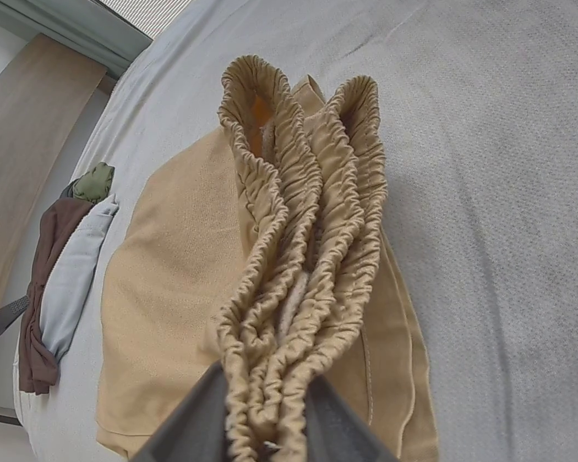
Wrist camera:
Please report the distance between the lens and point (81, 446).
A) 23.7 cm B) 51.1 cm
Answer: A
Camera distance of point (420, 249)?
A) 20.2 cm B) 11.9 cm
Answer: B
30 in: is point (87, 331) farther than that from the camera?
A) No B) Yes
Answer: A
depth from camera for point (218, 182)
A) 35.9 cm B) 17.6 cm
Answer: B
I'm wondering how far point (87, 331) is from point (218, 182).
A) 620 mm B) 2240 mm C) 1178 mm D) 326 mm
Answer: D
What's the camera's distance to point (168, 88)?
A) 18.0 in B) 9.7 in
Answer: A
